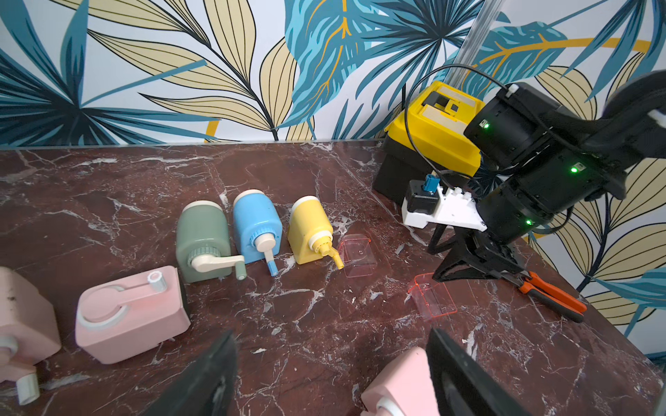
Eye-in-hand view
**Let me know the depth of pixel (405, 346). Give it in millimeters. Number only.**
330

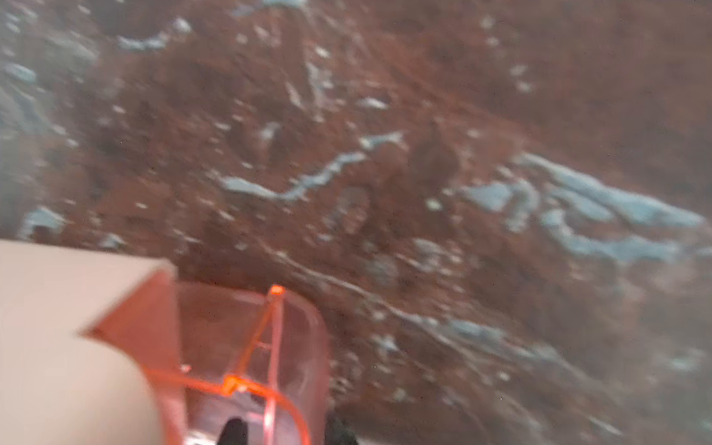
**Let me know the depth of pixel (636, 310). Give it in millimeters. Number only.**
88

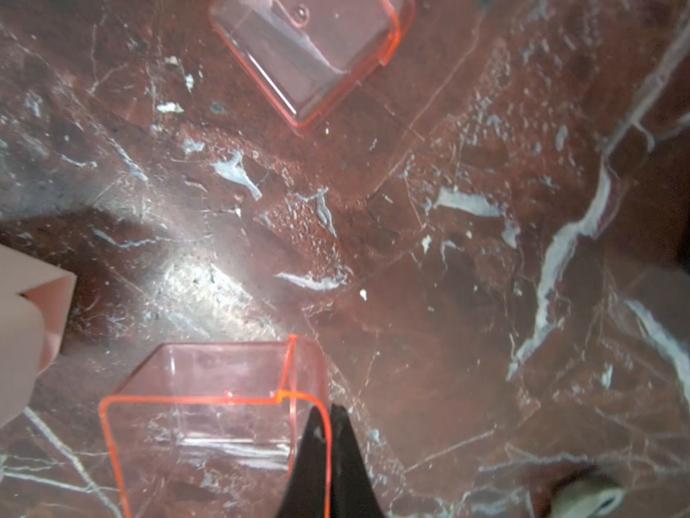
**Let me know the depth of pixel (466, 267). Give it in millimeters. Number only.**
157

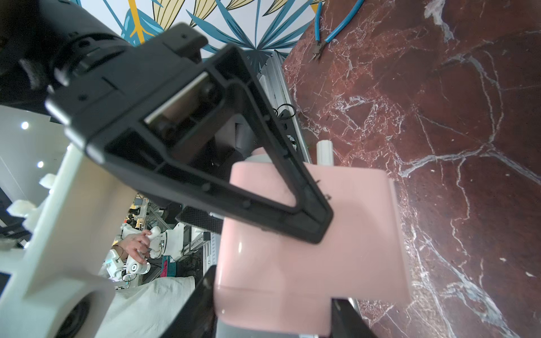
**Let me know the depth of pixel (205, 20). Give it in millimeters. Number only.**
467

